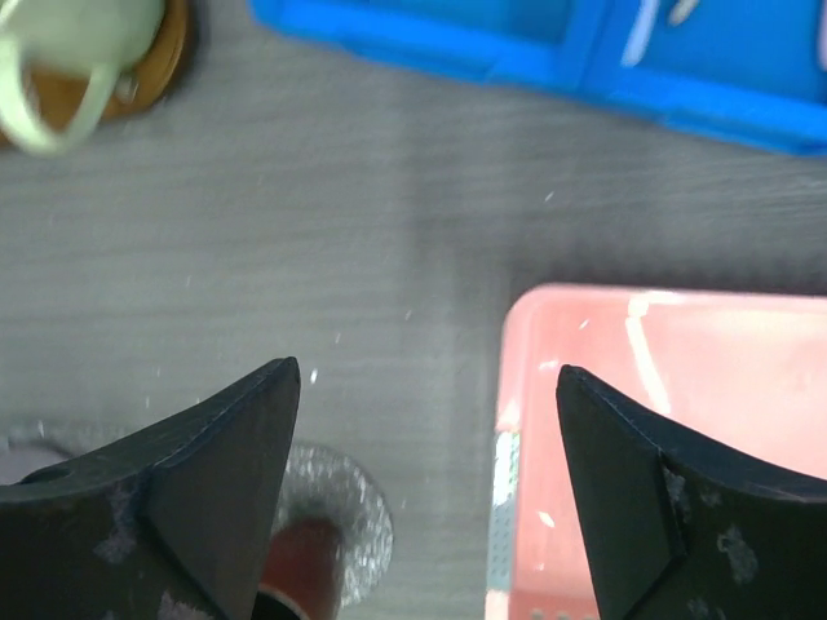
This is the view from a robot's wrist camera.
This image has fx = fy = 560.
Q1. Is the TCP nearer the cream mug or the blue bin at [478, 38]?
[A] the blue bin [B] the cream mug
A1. A

